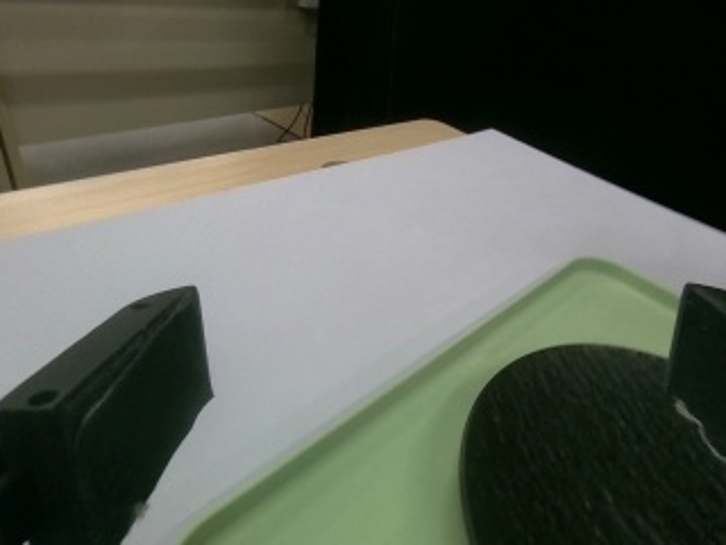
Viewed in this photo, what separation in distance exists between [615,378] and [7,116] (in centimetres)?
144.9

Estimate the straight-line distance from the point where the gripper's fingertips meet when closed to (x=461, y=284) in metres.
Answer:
0.249

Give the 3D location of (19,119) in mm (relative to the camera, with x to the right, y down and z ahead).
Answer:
(-845, -378, 1241)

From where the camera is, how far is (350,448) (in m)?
0.225

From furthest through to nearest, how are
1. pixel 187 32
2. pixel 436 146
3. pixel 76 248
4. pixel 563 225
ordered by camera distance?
pixel 187 32
pixel 436 146
pixel 563 225
pixel 76 248

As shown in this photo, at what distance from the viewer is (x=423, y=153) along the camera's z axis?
1.836 feet

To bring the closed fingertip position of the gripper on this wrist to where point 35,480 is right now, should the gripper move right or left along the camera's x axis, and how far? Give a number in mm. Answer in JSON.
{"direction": "left", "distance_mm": 52}

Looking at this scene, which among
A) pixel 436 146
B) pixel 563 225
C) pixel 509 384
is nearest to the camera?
pixel 509 384

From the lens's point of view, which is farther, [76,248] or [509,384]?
[76,248]

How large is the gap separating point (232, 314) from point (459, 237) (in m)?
0.206

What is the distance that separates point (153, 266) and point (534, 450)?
0.243 meters

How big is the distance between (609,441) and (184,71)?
5.137 feet

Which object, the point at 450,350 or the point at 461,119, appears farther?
the point at 461,119

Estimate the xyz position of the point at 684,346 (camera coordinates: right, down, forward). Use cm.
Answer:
(5.7, 1.3, 8.5)

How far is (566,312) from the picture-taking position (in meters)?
0.339

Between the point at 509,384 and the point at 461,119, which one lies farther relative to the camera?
the point at 461,119

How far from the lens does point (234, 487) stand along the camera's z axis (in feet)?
0.681

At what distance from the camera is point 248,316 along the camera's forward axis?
0.292m

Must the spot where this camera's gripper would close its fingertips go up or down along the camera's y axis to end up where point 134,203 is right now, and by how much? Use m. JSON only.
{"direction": "up", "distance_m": 0.062}

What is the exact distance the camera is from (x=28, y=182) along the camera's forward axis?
1341 mm

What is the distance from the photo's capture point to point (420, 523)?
201 millimetres

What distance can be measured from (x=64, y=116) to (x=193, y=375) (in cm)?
149.6

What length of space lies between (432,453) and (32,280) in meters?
0.240

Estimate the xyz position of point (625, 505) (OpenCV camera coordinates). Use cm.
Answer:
(10.6, 9.4, 19.2)

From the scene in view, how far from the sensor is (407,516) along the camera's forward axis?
0.203 metres

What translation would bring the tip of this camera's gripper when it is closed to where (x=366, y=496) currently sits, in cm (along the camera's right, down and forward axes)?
(-1.4, 8.8, 9.6)

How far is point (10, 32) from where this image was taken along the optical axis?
3.745 ft
